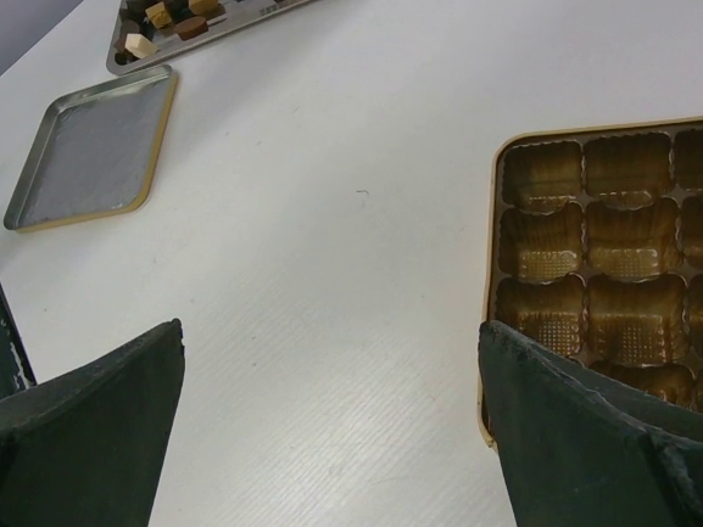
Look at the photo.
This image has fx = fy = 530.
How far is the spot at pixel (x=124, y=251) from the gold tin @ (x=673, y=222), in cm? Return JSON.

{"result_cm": 41.9}

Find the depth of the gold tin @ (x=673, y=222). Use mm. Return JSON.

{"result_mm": 266}

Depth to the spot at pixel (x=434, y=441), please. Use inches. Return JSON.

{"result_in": 12.0}

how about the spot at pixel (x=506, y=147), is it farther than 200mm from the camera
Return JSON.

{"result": true}

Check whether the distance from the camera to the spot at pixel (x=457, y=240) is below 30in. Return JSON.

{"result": true}

